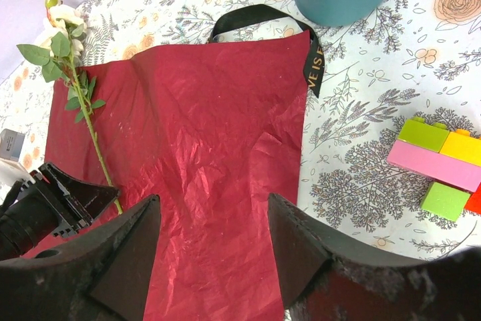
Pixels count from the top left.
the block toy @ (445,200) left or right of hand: right
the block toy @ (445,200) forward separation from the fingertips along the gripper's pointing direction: 0.044 m
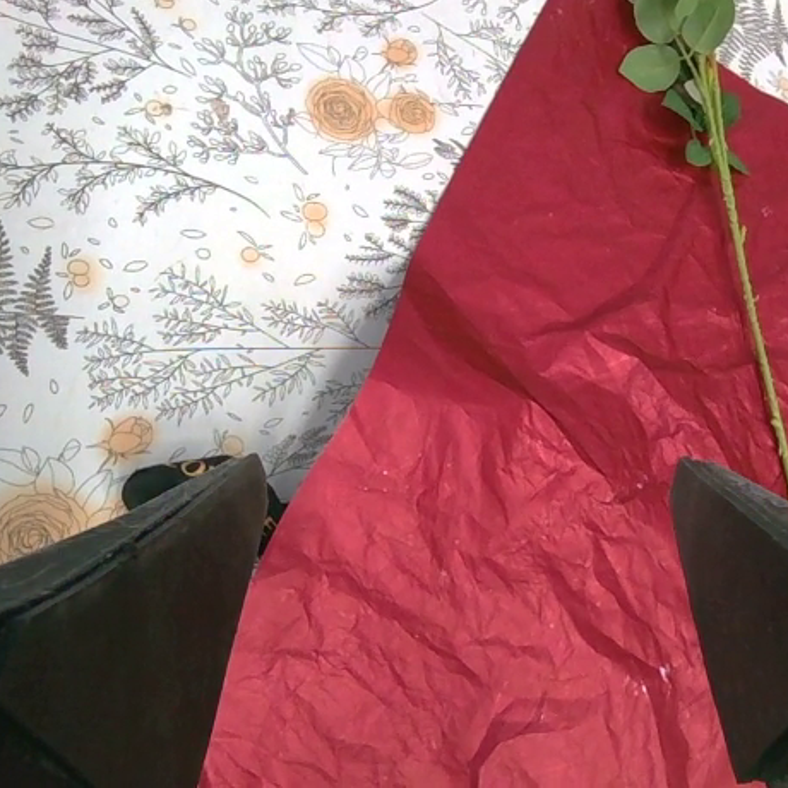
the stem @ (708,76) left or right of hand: right
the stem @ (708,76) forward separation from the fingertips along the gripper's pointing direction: 0.382 m
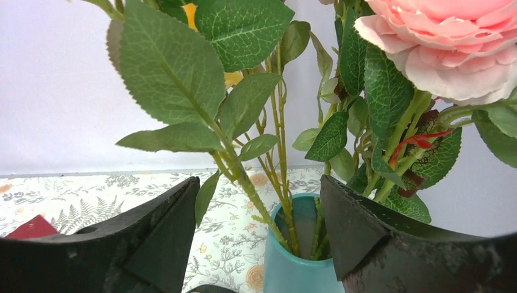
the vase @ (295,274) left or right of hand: right
